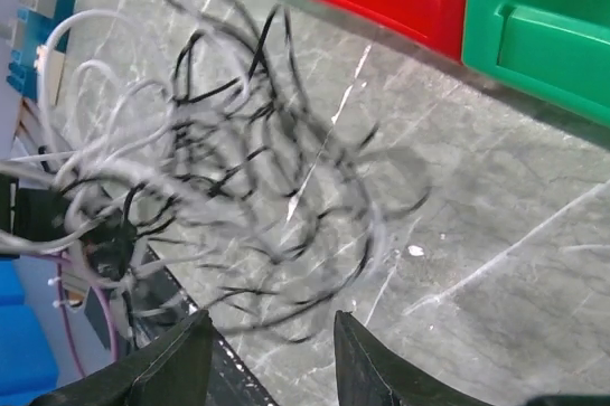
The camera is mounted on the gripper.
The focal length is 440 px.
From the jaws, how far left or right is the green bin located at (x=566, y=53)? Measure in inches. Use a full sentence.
For the fingers to line up with the green bin located at (x=566, y=53), the hand should shift 3.7 in to the right.

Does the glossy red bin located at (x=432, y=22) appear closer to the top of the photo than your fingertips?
Yes.

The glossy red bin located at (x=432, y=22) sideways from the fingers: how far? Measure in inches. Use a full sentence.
Lining my fingers up with the glossy red bin located at (x=432, y=22) takes a sideways move of 2.4 in to the right.

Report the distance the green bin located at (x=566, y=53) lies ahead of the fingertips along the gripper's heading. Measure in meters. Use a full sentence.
Projected onto the approach axis, the distance from the fingertips to the green bin located at (x=566, y=53) comes to 0.060 m.

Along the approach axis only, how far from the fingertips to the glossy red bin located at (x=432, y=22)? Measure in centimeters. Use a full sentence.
The forward distance from the fingertips along the tool axis to the glossy red bin located at (x=432, y=22) is 10.2 cm.

